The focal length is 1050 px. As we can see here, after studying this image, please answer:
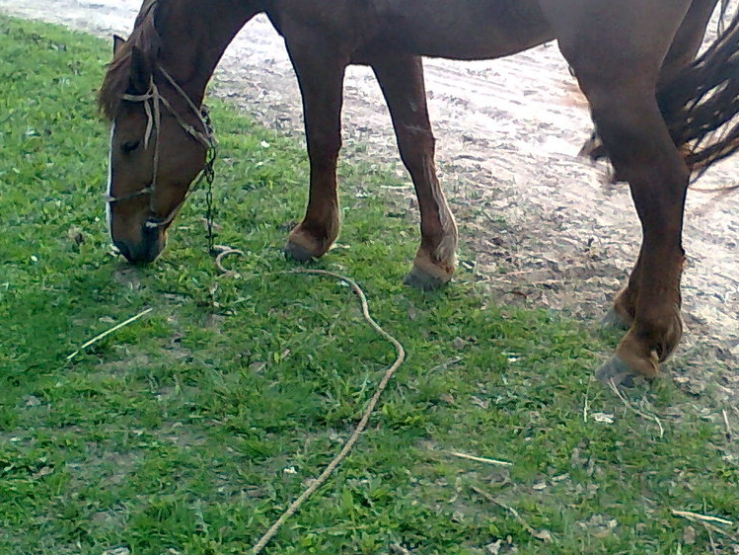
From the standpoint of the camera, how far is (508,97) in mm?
7235

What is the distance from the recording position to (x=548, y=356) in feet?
13.1

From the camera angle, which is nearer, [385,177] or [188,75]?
[188,75]

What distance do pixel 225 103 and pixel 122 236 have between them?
2806mm

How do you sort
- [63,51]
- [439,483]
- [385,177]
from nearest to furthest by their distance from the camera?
[439,483]
[385,177]
[63,51]

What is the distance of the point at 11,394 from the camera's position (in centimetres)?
372

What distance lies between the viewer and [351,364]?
393cm

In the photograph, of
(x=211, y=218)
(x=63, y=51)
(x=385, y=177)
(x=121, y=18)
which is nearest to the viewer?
(x=211, y=218)

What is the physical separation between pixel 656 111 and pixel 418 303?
139 cm

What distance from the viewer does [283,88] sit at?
755 centimetres

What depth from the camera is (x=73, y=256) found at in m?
4.80

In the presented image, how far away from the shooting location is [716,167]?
594 cm

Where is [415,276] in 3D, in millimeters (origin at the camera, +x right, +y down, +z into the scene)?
(201, -10, 4523)

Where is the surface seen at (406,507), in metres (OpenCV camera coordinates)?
(0.11, 0.68, 3.16)

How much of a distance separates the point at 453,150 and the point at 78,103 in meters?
2.53

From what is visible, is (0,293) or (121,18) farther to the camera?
(121,18)

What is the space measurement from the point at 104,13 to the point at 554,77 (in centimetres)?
447

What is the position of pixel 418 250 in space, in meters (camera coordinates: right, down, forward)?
(0.22, -0.12, 4.65)

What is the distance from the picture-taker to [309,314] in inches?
170

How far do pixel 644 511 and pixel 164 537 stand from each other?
1406 mm

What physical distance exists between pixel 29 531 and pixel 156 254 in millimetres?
1768

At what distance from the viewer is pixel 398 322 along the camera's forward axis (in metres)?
4.25
